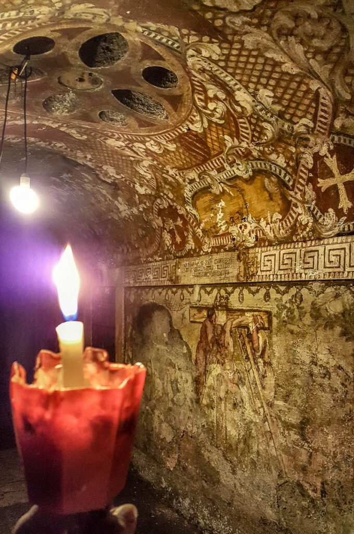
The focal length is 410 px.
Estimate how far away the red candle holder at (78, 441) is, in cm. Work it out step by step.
Edges: (86, 347), (85, 511)
Real size: about 25.2 cm
Apparent size = sqrt((86 - 85)^2 + (511 - 347)^2) = 164 px
Distance = focal length * real size / apparent size = 410 * 25.2 / 164 = 63.0 cm
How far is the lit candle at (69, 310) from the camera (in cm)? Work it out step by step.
Edges: (67, 245), (76, 388)
Real size: about 22.2 cm
Apparent size = sqrt((76 - 67)^2 + (388 - 245)^2) = 143 px
Distance = focal length * real size / apparent size = 410 * 22.2 / 143 = 63.7 cm
